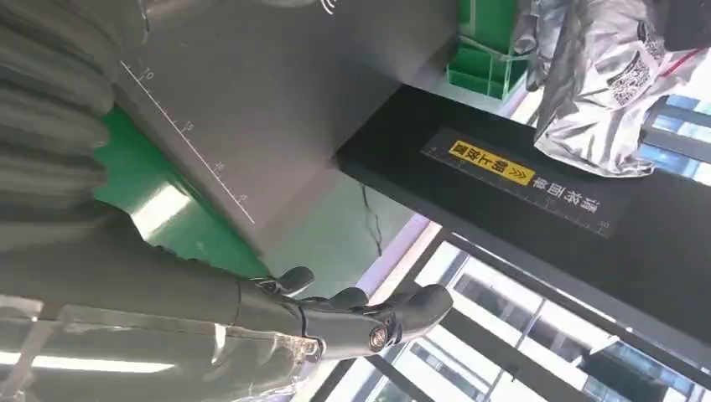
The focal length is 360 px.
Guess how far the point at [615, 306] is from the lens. 0.287 m.
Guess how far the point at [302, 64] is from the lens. 0.332 m.
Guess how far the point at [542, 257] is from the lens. 0.315 m.
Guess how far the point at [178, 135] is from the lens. 0.279 m.
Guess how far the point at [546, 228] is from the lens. 0.327 m.
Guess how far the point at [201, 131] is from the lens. 0.292 m.
